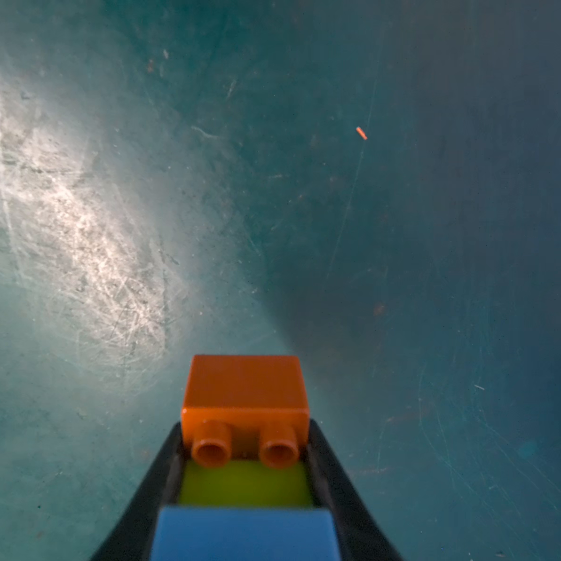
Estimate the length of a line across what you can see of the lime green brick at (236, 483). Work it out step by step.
Real size ≈ 3.1 cm
Endpoints: (181, 482), (309, 485)
Size in pixels = √((309 - 181)² + (485 - 482)²) = 128 px
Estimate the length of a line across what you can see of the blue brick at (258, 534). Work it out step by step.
Real size ≈ 3.4 cm
Endpoints: (154, 534), (336, 534)
Size in pixels = 336 - 154 = 182 px
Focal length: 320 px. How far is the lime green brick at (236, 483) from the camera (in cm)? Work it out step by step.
Depth = focal length × real size / size in pixels = 320 × 3.1 / 128 = 7.8 cm
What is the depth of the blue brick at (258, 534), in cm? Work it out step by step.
Depth = focal length × real size / size in pixels = 320 × 3.4 / 182 = 6.0 cm
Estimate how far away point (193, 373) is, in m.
0.089
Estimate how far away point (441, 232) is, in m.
0.146
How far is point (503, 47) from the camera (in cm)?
12.5
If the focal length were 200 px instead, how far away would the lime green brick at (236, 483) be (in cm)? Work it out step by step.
Depth = focal length × real size / size in pixels = 200 × 3.1 / 128 = 4.8 cm
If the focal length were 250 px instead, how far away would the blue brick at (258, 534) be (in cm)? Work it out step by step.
Depth = focal length × real size / size in pixels = 250 × 3.4 / 182 = 4.7 cm
